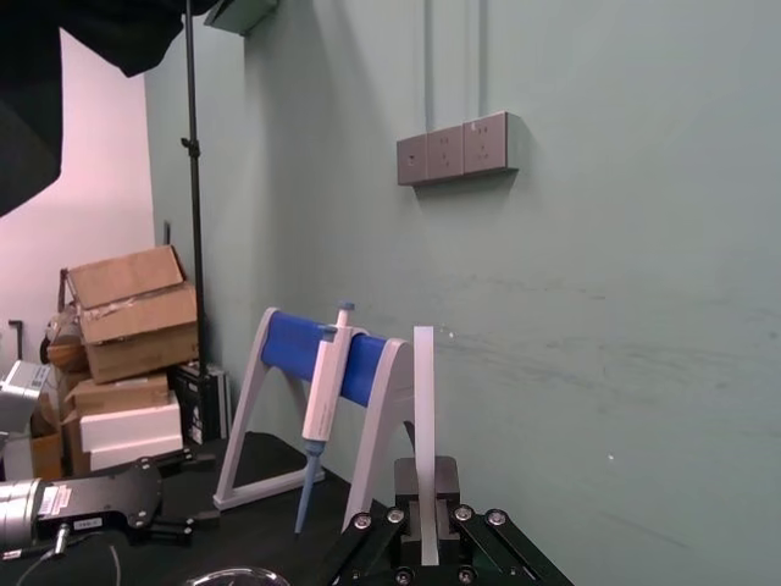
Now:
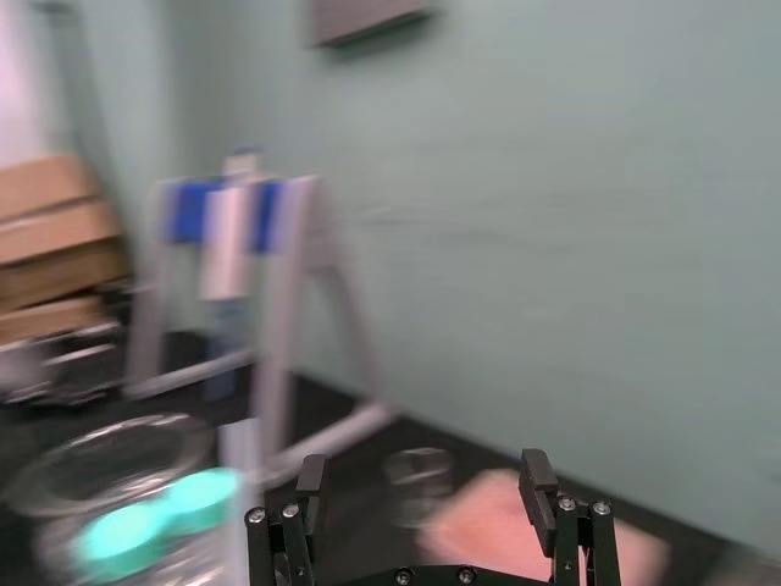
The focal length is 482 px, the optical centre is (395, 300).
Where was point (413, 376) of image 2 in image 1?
[474, 504]
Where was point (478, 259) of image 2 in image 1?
[550, 397]
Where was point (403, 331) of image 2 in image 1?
[467, 456]
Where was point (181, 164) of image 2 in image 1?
[268, 265]
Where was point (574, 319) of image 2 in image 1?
[649, 473]
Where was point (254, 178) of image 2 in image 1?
[352, 332]
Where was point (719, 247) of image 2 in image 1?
out of view
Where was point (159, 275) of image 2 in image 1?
[250, 395]
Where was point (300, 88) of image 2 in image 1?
[387, 216]
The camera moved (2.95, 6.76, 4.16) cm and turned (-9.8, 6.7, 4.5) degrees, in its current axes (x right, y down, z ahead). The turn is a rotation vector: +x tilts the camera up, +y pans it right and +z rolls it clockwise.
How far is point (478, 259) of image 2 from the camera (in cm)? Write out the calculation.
Same point in image 1: (550, 397)
Lens distortion: small
Corrected for the turn = (550, 397) rotated by (9.8, -6.7, -4.5) degrees = (491, 302)
Parallax in y = 302 − 259 = 43 px
Pixels from centre = 302 − 300 = 2 px
Depth = (focal length × move down − pixels from centre × move ahead) ÷ parallax = (482 × 6.76 − 2 × 4.16) ÷ 43 = (3258.32 − 8.32) ÷ 43 = 3250 ÷ 43 = 75.6 cm
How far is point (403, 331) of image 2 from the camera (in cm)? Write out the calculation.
Same point in image 1: (467, 456)
Lens distortion: small
Corrected for the turn = (467, 456) rotated by (9.8, -6.7, -4.5) degrees = (417, 364)
Parallax in y = 364 − 331 = 33 px
Pixels from centre = 364 − 300 = 64 px
Depth = (focal length × move down − pixels from centre × move ahead) ÷ parallax = (482 × 6.76 − 64 × 4.16) ÷ 33 = (3258.32 − 266.24) ÷ 33 = 2992.08 ÷ 33 = 90.7 cm
